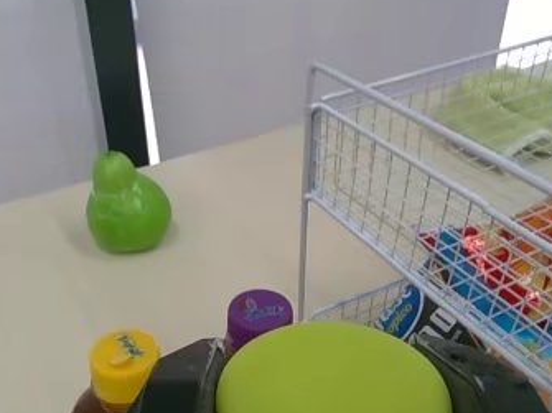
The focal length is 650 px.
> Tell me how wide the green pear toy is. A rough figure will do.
To grasp the green pear toy, the gripper must open about 70 mm.
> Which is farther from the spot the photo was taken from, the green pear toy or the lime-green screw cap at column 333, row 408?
Between the green pear toy and the lime-green screw cap at column 333, row 408, the one lying at greater depth is the green pear toy.
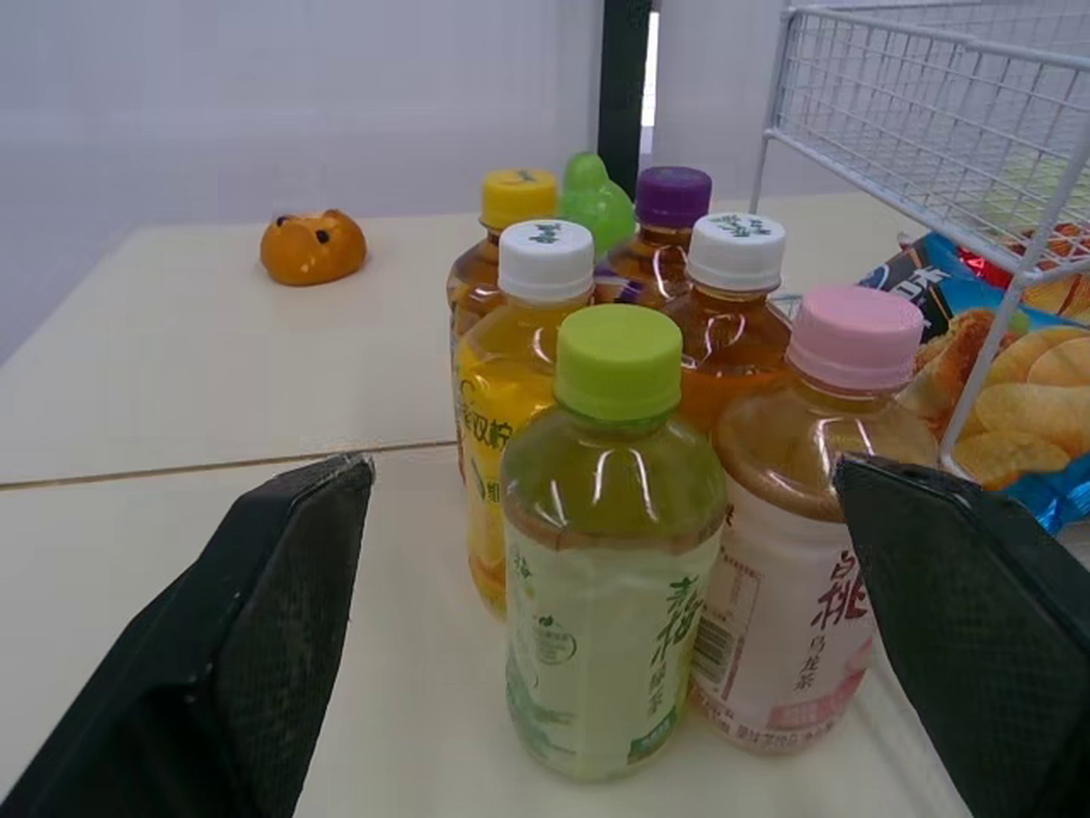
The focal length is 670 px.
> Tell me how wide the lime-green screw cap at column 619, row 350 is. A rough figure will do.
To grasp the lime-green screw cap at column 619, row 350, the gripper must open about 28 mm.
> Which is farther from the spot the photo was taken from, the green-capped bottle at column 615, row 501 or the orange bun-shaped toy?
Between the green-capped bottle at column 615, row 501 and the orange bun-shaped toy, the one lying at greater depth is the orange bun-shaped toy.
